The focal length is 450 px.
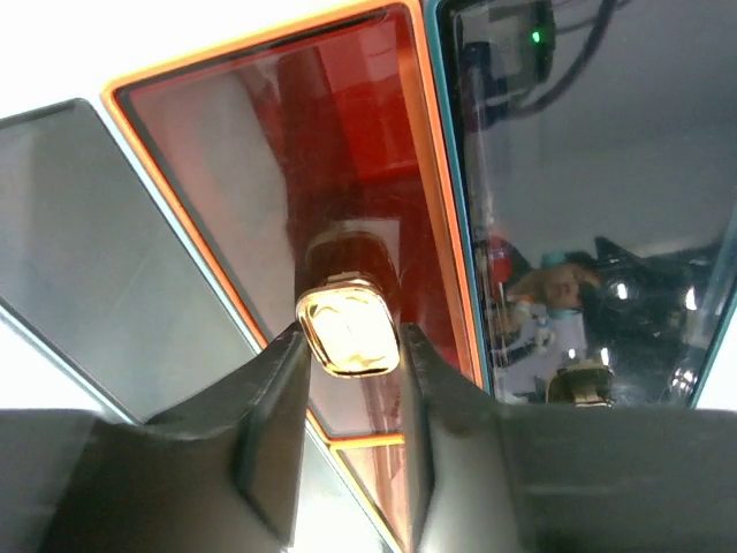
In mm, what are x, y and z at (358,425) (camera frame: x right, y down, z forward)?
(-5, 54, 169)

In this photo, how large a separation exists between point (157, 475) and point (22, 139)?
9.3cm

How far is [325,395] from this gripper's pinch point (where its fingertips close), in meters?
0.028

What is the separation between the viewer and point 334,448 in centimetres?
18.0

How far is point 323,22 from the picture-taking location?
0.085 meters

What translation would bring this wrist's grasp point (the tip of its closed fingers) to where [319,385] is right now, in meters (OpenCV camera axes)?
(-0.012, 0.019, 0.007)

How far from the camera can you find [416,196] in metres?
0.110

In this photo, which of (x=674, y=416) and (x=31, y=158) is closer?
(x=674, y=416)

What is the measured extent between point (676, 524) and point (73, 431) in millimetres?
44

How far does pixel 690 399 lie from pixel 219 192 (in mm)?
181

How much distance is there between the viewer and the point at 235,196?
0.108 meters

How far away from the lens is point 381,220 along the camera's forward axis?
11.4cm

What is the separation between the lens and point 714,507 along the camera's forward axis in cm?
3.0

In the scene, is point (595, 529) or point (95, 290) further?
point (95, 290)

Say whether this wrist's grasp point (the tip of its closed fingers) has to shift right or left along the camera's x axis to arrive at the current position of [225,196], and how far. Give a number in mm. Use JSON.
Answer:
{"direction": "left", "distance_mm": 29}

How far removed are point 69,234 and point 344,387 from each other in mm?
94

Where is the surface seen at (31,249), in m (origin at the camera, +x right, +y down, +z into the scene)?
(-0.090, -0.009, 0.118)

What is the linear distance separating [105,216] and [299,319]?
0.055 m

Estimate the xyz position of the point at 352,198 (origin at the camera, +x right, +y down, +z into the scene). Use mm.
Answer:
(-5, -21, 111)

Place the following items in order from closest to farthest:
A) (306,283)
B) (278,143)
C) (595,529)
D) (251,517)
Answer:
1. (595,529)
2. (251,517)
3. (278,143)
4. (306,283)

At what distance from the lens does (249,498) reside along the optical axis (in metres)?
0.069

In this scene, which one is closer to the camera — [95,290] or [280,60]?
[280,60]

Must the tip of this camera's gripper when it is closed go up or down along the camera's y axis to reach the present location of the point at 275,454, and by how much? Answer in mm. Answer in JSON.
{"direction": "down", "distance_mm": 17}

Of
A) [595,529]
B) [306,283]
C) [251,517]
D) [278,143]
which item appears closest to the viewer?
[595,529]

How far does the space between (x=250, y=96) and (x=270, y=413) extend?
6.4 cm

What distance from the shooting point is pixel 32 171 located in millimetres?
103

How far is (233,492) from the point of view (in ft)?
0.203
